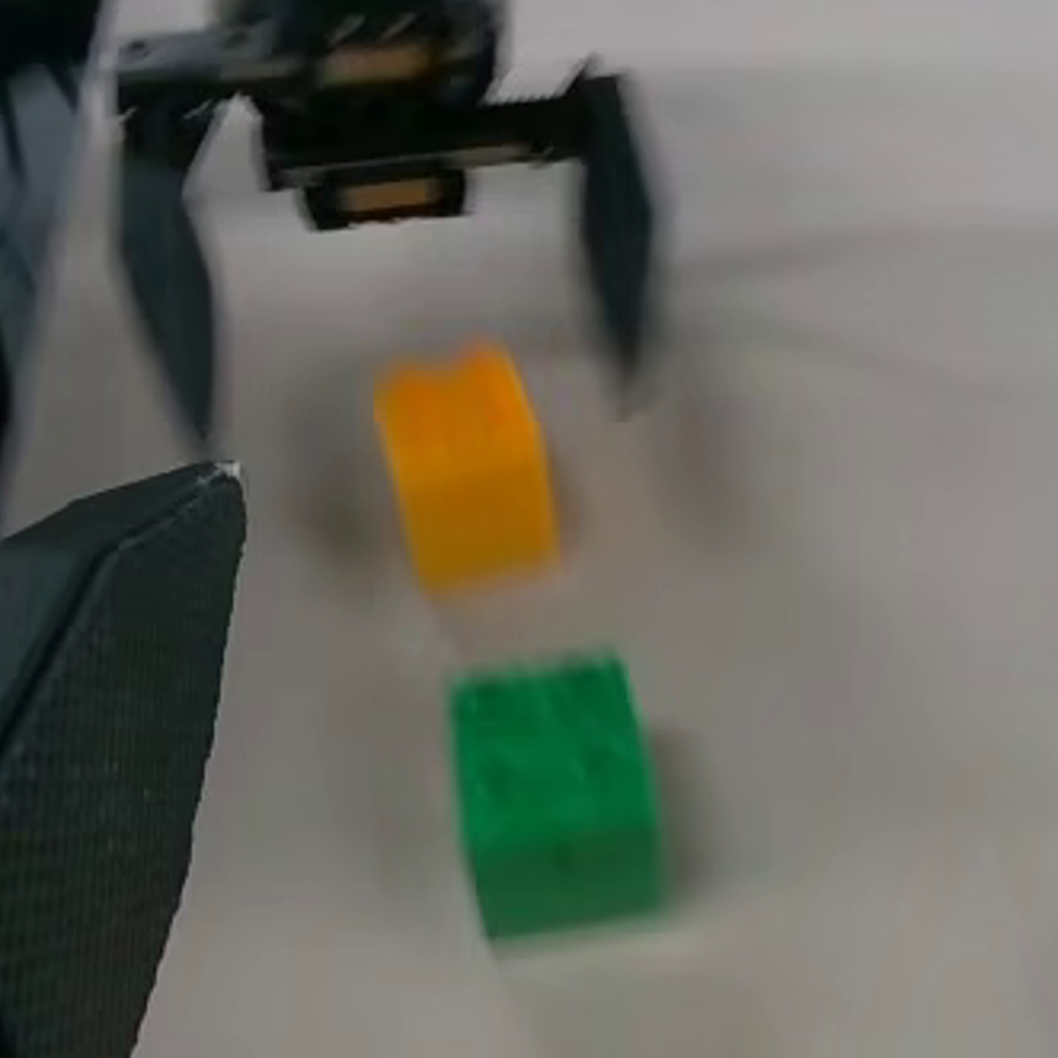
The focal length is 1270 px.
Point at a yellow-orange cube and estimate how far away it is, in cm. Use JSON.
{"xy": [465, 465], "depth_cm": 24.8}
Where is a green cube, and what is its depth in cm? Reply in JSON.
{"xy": [560, 794], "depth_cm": 18.7}
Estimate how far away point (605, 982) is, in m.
0.20
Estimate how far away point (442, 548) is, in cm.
25.9
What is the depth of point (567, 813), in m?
0.18
